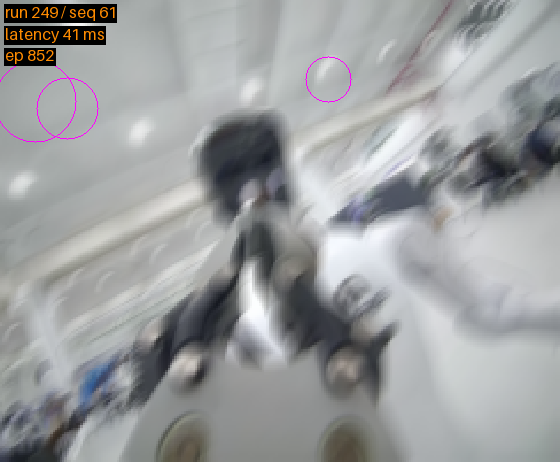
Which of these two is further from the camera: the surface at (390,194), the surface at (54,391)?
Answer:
The surface at (54,391)
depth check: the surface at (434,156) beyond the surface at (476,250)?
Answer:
Yes
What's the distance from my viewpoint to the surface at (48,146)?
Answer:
2.67 m
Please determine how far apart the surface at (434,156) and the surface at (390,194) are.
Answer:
3.05 m
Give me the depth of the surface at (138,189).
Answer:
4.03 m
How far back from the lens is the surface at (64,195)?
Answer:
3.39 m
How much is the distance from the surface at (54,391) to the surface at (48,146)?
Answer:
4.82 m
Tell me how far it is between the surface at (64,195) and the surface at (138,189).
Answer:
1.10 m
